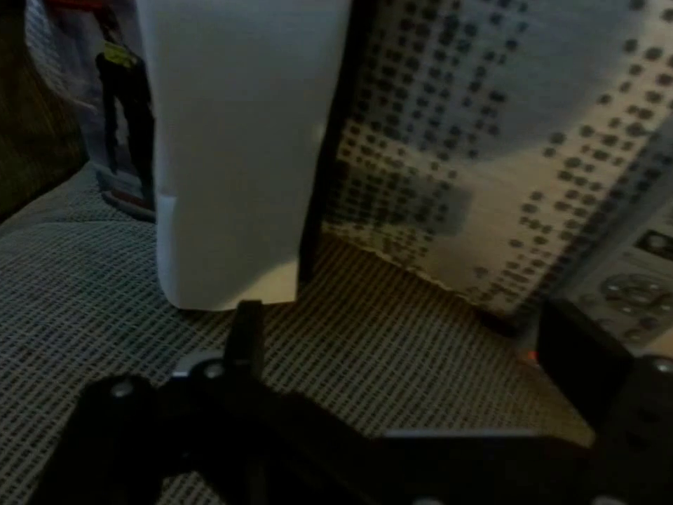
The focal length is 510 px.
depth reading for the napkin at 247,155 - 0.23 m
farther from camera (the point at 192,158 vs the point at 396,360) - The point at 396,360
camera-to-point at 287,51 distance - 0.20 m
